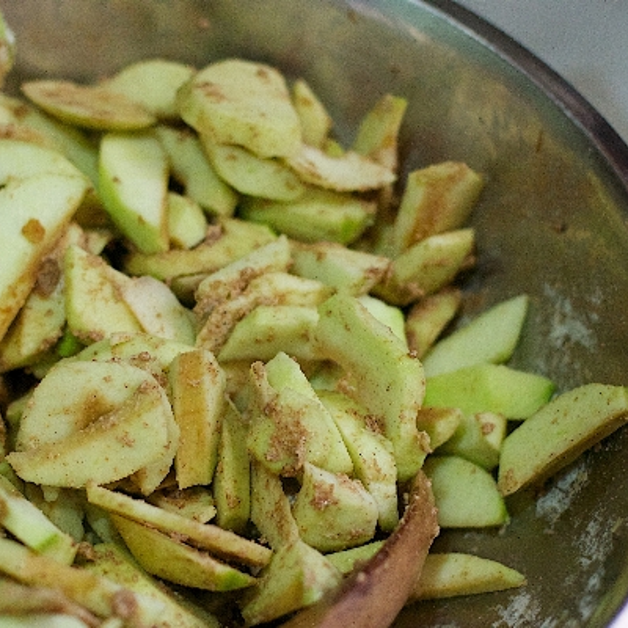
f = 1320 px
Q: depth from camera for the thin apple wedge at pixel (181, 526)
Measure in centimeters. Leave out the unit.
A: 39.8
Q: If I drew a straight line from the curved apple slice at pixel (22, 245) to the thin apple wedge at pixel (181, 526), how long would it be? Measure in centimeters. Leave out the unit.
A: 12.7
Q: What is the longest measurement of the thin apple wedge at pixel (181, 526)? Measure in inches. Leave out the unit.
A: 2.3
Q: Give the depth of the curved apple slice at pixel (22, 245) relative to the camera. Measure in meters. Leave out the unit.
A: 0.467
